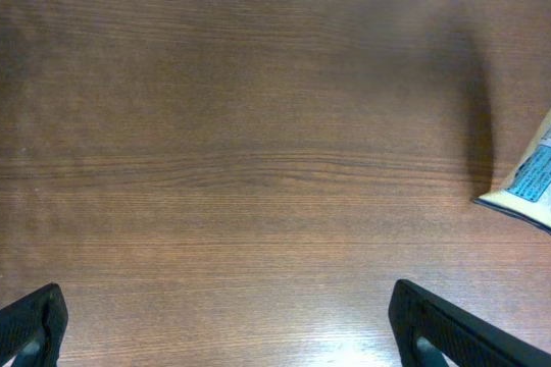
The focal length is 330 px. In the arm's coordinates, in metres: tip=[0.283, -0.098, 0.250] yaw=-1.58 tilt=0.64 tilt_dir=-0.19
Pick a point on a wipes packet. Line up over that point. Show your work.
Wipes packet: pixel (522, 199)
Where the gripper would land: (197, 257)
Gap right in the picture ≈ 0.350 m
Gap up in the picture ≈ 0.063 m
Picture right, in the arm's axes = (cos(yaw), sin(yaw)) = (cos(-1.58), sin(-1.58)) = (-0.009, -1.000)
Picture up, in the arm's axes = (-sin(yaw), cos(yaw)) = (1.000, -0.009)
Move = gap right * picture right + gap up * picture up = 0.350 * (-0.009, -1.000) + 0.063 * (1.000, -0.009) = (0.060, -0.351) m
Goal = tip + move = (0.283, -0.098) + (0.060, -0.351) = (0.343, -0.449) m
Distance to move = sqrt(0.060^2 + (-0.351)^2) = 0.356 m
Lined up before the move (within 0.02 m)? 0.356 >= 0.02, so no
